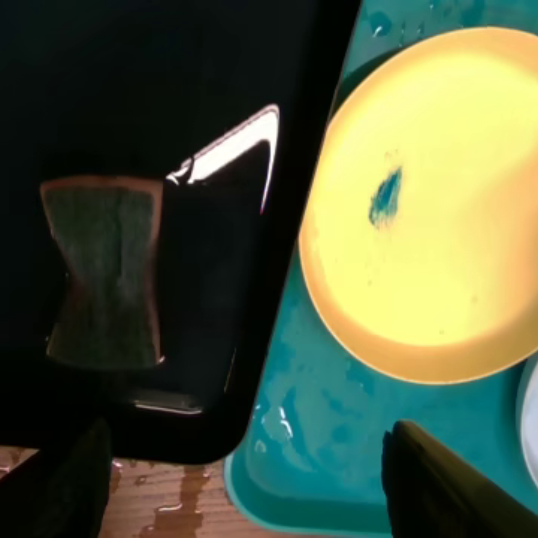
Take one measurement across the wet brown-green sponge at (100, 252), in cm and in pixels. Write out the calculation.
Actual span ≈ 9.4 cm
Endpoints: (100, 177), (100, 369)
Span in pixels = 369 - 177 = 192 px
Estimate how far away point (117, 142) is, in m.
0.23
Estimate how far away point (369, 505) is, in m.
0.32
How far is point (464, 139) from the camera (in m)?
0.26
